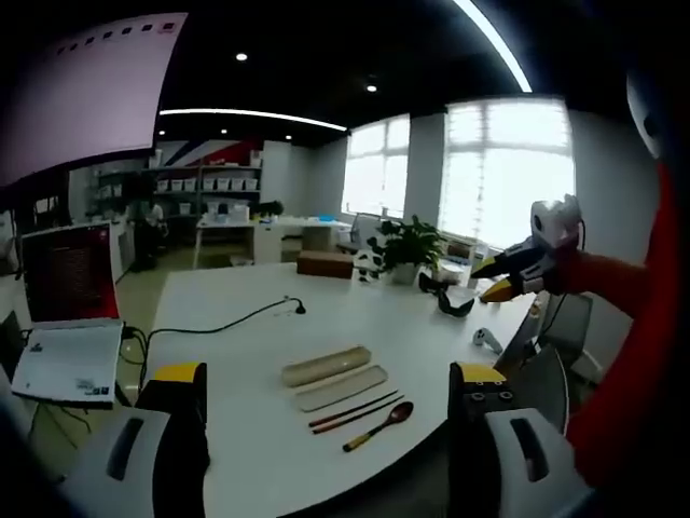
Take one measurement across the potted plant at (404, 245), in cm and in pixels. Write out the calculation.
Actual size ≈ 29.4 cm
Endpoints: (389, 221), (418, 267)
Apparent size = √((418 - 389)² + (267 - 221)²) = 54 px
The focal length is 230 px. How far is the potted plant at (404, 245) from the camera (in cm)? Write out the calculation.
Depth = focal length · actual size / apparent size = 230 · 29.4 / 54 = 125.2 cm
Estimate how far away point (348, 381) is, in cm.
49.2
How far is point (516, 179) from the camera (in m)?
1.816
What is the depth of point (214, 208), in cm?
472.6
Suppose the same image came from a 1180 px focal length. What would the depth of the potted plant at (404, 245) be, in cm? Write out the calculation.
Depth = focal length · actual size / apparent size = 1180 · 29.4 / 54 = 642.4 cm
